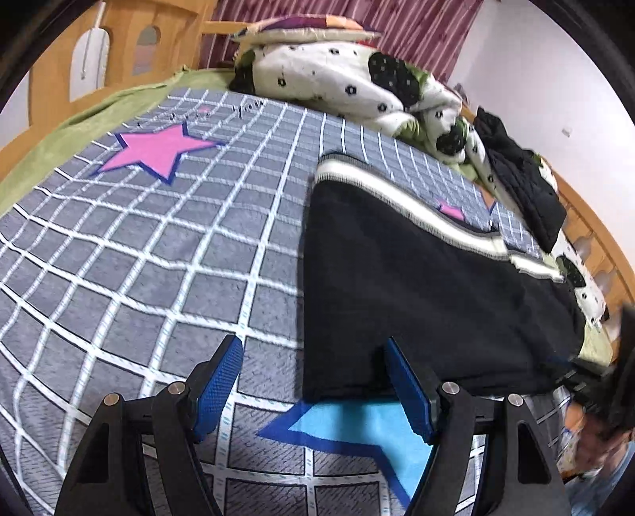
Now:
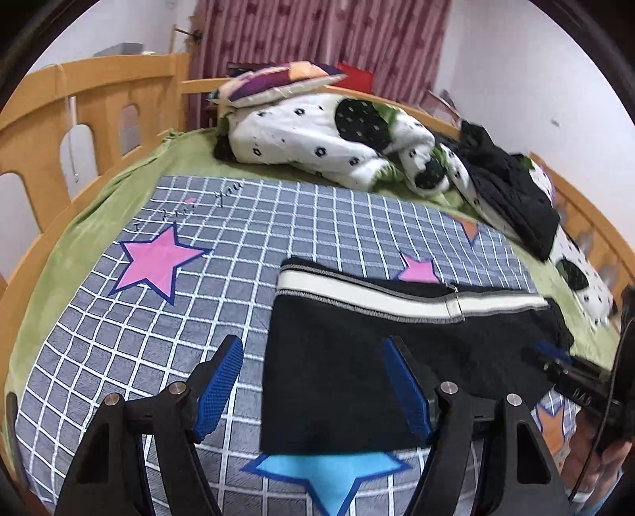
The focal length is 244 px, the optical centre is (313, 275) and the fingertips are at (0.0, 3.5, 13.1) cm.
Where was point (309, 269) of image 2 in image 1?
[356, 163]
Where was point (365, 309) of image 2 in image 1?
[420, 221]
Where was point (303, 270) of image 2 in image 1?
[350, 162]
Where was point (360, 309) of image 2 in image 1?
[414, 220]
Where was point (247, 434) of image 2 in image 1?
[273, 365]
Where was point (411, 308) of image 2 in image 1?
[462, 235]
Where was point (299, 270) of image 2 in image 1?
[345, 162]
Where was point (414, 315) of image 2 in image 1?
[466, 243]
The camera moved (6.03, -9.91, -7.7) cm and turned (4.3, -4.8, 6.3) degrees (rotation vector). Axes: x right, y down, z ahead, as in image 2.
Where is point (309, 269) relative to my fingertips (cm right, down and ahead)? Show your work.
In image 1: (356, 163)
Lens distortion: too large to triangulate
Estimated depth ~ 32.4 cm
Right of the camera = (x - centre x) * depth / focal length = (309 - 313) * 32.4 / 244 = -0.5 cm
Down from the camera = (y - centre y) * depth / focal length = (269 - 275) * 32.4 / 244 = -0.8 cm
From the fingertips = (right, down, depth) - fingertips = (-0.5, -0.8, 32.4) - (0.0, 3.5, 13.1) = (-0.5, -4.3, 19.3) cm
Between the fingers? no
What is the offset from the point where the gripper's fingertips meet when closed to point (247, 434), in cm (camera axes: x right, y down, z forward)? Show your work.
In image 1: (273, 365)
Lens distortion: too large to triangulate
Estimated depth ~ 19.9 cm
Right of the camera ~ -6.6 cm
Down from the camera ~ 15.8 cm
From the fingertips = (right, down, depth) - fingertips = (-6.6, 15.8, 19.9) - (0.0, 3.5, 13.1) = (-6.6, 12.3, 6.8) cm
Between the fingers? no
